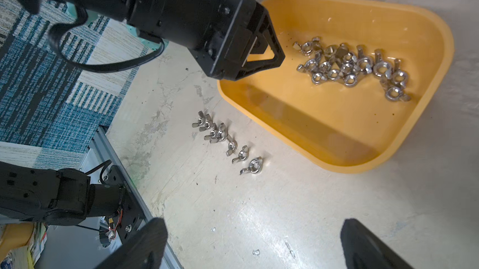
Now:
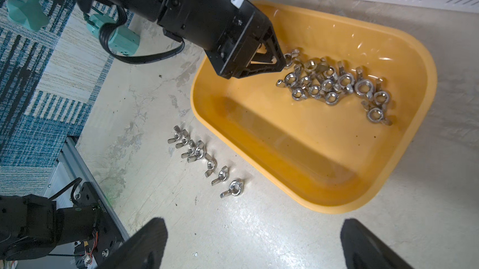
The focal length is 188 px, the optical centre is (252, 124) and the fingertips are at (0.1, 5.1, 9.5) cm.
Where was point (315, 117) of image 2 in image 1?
[335, 98]
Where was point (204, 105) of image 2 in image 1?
[229, 90]
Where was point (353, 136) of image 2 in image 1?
[371, 115]
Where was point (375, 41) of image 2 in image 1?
[390, 22]
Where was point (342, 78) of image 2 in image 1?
[360, 62]
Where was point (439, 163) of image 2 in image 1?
[459, 136]
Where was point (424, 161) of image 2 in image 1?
[443, 135]
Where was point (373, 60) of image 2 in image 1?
[390, 42]
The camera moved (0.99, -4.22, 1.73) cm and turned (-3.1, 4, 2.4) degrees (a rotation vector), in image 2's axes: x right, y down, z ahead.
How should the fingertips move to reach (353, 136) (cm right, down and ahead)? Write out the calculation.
Match in image 1: (371, 115)
Lens distortion: small
Corrected for the turn = (371, 115) rotated by (3.1, -4, -2.4) degrees = (353, 101)
Parallax in y = 101 − 136 = -35 px
Pixels from centre = 101 − 124 = -23 px
Depth = (focal length × move down − pixels from centre × move ahead) / parallax = (188 × (-4.22) − (-23) × 1.73) / (-35) = (-793.36 − (-39.79)) / (-35) = -753.57 / (-35) = 21.5 cm
Right of the camera = (x − centre x) × depth / focal length = (353 − 252) × 21.5 / 188 = 11.6 cm
Down from the camera = (y − centre y) × depth / focal length = (136 − 124) × 21.5 / 188 = 1.4 cm
Offset = (right, down, depth) − fingertips = (11.6, 1.4, 21.5) − (0.1, 5.1, 9.5) = (11.5, -3.7, 12.0) cm
Between the fingers? no
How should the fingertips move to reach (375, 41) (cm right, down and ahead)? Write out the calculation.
Match in image 1: (390, 22)
Lens distortion: small
Corrected for the turn = (390, 22) rotated by (3.1, -4, -2.4) degrees = (370, 8)
Parallax in y = 8 − 41 = -33 px
Pixels from centre = 8 − 124 = -116 px
Depth = (focal length × move down − pixels from centre × move ahead) / parallax = (188 × (-4.22) − (-116) × 1.73) / (-33) = (-793.36 − (-200.68)) / (-33) = -592.68 / (-33) = 18.0 cm
Right of the camera ≈ 11.8 cm
Down from the camera ≈ -7.3 cm
Offset = (right, down, depth) − fingertips = (11.8, -7.3, 18.0) − (0.1, 5.1, 9.5) = (11.7, -12.4, 8.5) cm
Between the fingers? no
